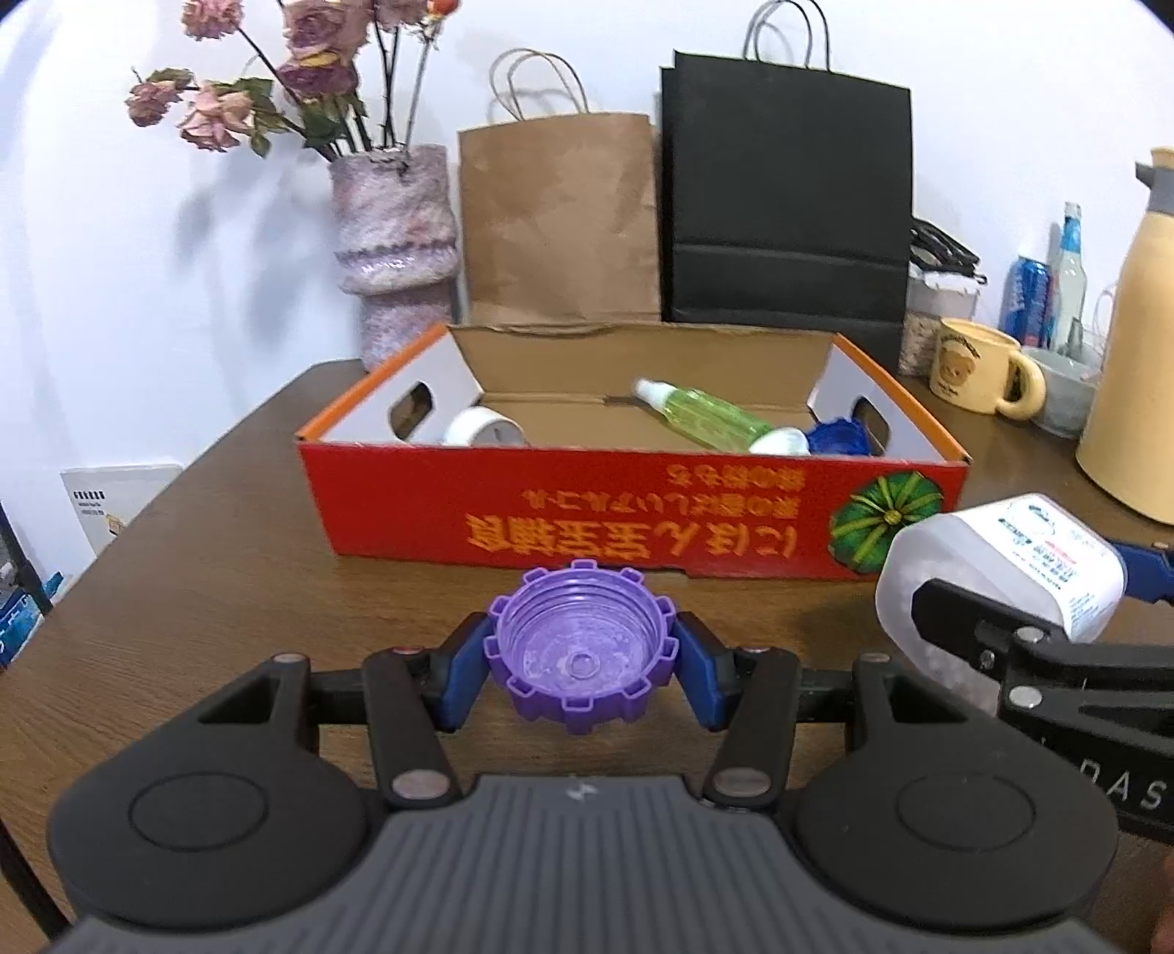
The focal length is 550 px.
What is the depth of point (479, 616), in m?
0.148
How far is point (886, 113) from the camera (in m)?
0.385
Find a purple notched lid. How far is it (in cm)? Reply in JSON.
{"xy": [580, 647], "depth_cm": 14.8}
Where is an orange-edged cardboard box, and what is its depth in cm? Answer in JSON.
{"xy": [605, 481], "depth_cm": 23.4}
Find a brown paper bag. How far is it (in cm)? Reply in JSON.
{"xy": [556, 194], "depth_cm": 49.8}
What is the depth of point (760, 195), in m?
0.447
